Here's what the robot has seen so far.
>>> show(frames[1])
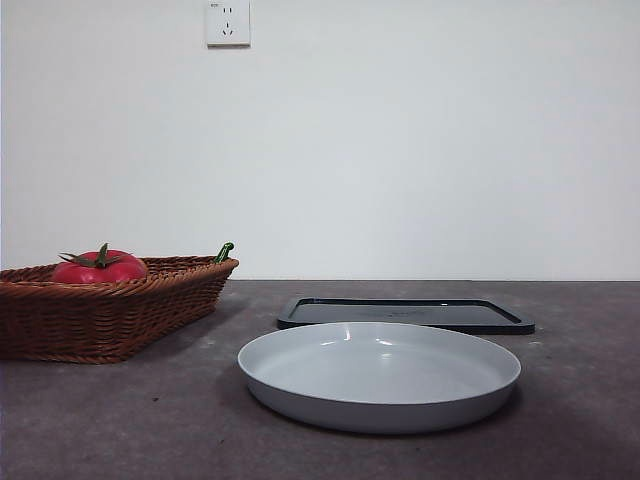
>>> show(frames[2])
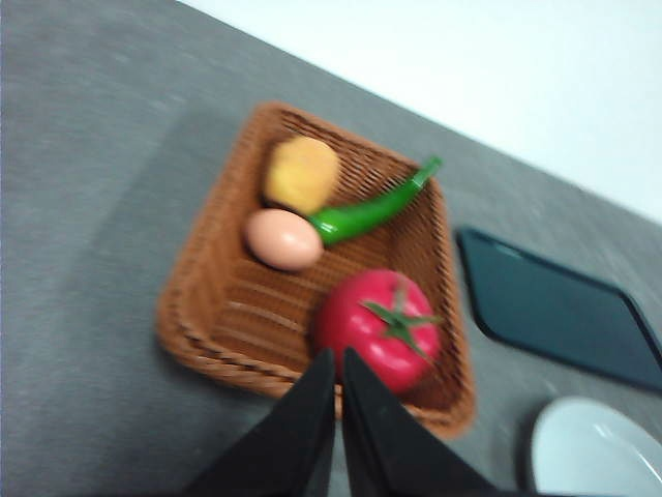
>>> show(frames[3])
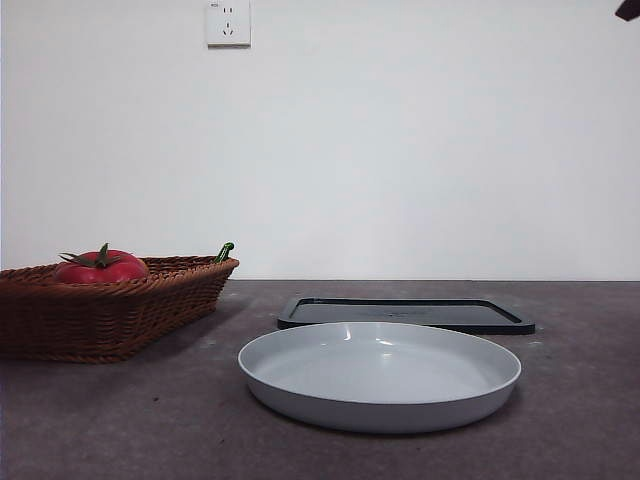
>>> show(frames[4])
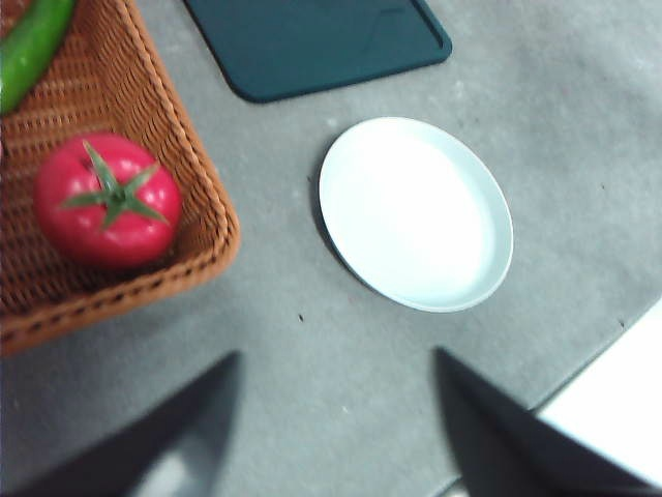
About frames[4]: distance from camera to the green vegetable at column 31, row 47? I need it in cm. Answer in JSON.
{"result_cm": 32.3}
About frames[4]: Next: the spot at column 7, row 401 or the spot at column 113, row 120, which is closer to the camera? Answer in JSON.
{"result": "spot at column 7, row 401"}
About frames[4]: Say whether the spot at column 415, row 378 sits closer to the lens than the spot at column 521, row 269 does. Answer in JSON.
{"result": true}
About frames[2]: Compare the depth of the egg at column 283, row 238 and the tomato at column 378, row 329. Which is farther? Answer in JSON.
{"result": "egg"}
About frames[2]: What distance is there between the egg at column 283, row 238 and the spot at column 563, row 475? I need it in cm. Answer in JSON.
{"result_cm": 28.0}
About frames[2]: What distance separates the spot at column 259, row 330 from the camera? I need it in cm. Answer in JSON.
{"result_cm": 32.3}
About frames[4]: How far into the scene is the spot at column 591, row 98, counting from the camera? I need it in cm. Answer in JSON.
{"result_cm": 60.1}
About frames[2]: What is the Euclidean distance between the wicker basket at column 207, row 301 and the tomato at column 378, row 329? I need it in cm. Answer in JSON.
{"result_cm": 11.0}
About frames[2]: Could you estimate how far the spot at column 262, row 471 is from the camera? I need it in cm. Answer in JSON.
{"result_cm": 7.1}
